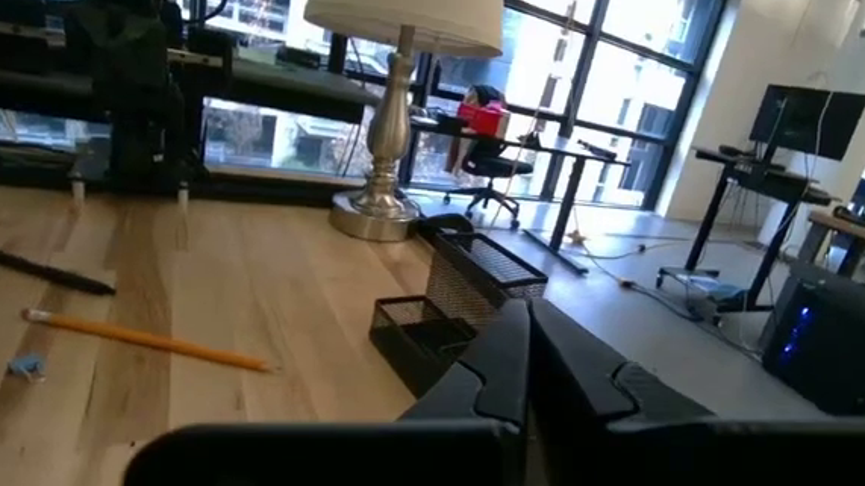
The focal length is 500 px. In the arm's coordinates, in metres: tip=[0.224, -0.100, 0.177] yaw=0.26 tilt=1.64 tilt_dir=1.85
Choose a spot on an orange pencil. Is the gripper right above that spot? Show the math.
Orange pencil: pixel (40, 317)
Spot straight below the gripper: below the picture
Offset right in the picture ≈ -0.305 m
Offset up in the picture ≈ 0.228 m
Picture right, in the arm's axes = (cos(yaw), sin(yaw)) = (cos(0.26), sin(0.26)) = (0.966, 0.257)
Picture up, in the arm's axes = (-sin(yaw), cos(yaw)) = (-0.257, 0.966)
Move = offset right · picture right + offset up · picture up = -0.305 · (0.966, 0.257) + 0.228 · (-0.257, 0.966) = (-0.353, 0.142) m
New position = tip + move = (0.224, -0.100) + (-0.353, 0.142) = (-0.129, 0.042) m
Length of the move = √((-0.353)² + 0.142²) = 0.380 m
Lined up (within 0.02 m)? 0.380 ≥ 0.02, so no
